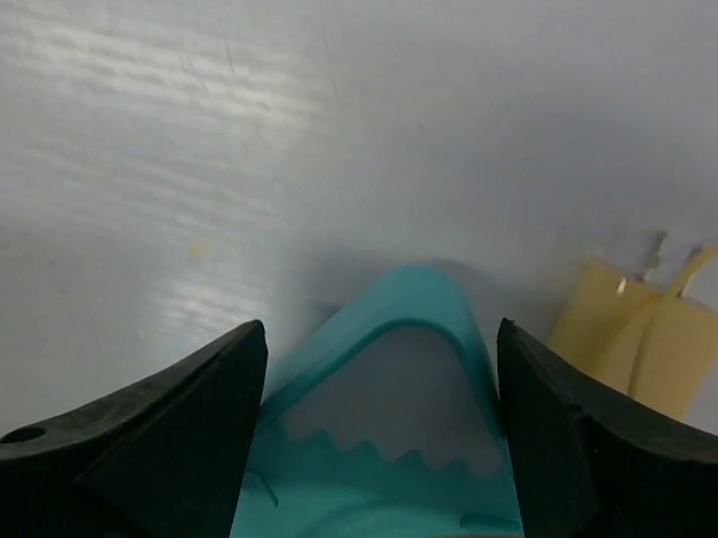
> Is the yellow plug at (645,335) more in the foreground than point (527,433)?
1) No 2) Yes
1)
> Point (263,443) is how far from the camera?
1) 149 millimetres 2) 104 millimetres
1)
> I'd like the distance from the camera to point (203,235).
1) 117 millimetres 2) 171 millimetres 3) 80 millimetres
2)
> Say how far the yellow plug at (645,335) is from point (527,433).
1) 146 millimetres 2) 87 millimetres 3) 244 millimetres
2)
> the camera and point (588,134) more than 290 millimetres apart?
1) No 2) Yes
1)
